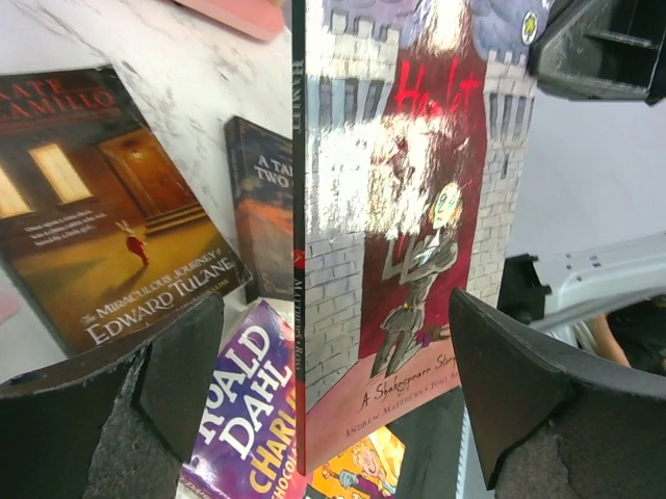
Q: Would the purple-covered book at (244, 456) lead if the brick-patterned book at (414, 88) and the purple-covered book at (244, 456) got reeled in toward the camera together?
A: no
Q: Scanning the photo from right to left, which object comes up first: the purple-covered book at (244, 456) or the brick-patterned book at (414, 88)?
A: the brick-patterned book
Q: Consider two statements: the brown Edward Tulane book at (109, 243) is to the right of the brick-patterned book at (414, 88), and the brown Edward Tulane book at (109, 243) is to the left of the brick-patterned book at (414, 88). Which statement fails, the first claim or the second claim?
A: the first claim
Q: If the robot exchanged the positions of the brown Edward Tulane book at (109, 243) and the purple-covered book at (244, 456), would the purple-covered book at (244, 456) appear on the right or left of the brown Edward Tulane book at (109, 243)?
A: left
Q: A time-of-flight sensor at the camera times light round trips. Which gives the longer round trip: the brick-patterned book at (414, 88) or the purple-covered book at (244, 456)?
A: the purple-covered book
